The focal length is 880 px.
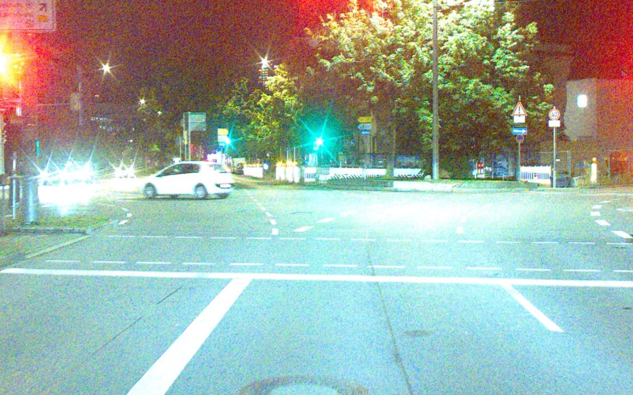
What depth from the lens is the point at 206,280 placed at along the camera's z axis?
11.4 meters

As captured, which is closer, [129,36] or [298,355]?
[298,355]

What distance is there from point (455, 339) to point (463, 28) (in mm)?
45418

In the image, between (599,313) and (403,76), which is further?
(403,76)

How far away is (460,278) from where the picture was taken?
1158 centimetres

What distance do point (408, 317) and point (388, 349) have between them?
1577 mm

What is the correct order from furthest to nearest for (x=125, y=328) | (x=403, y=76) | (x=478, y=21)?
(x=478, y=21) > (x=403, y=76) > (x=125, y=328)

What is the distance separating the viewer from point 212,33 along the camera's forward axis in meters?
67.1

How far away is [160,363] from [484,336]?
113 inches

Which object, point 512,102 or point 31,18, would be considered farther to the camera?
point 512,102

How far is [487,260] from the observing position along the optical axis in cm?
1356

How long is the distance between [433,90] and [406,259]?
3192 centimetres

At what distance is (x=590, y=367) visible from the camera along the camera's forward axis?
6627 mm

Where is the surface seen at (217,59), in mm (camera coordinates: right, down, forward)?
(-7417, -9819, 65663)

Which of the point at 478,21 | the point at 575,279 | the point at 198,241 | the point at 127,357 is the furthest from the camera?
the point at 478,21

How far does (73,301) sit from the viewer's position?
9.69 m

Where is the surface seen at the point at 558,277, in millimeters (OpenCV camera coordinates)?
(3254, 1032, 11708)

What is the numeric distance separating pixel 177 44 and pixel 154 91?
399cm

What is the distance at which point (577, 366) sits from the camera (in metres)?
6.65

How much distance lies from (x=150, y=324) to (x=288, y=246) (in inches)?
297

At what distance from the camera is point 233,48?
65.8 meters

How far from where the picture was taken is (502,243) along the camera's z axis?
53.3 feet

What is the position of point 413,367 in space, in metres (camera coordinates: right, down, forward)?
(0.74, 1.23, 6.70)
